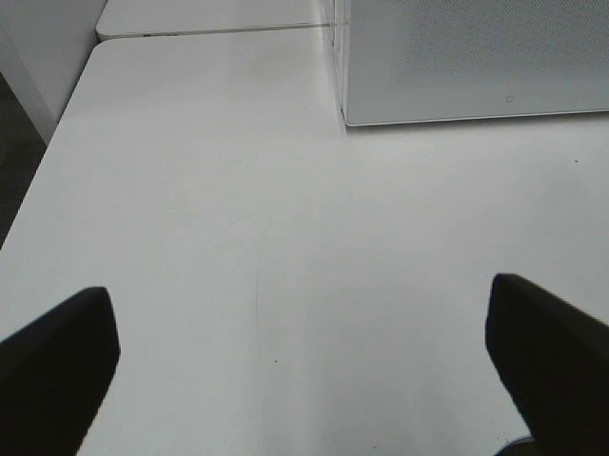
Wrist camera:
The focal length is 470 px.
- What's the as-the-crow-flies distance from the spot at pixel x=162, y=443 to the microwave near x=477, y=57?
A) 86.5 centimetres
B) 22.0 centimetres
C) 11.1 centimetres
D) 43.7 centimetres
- D
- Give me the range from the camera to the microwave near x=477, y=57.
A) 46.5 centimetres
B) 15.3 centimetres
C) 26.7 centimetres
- A
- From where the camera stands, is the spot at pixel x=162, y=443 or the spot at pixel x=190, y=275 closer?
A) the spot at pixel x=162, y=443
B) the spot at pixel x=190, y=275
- A
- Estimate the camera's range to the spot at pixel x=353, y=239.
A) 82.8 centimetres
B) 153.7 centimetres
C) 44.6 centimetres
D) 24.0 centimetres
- C
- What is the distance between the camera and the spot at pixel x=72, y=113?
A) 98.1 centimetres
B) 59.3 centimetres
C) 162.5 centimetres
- B
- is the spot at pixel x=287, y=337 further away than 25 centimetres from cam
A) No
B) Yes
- B
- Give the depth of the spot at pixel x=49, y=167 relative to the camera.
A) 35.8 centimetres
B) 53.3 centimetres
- B
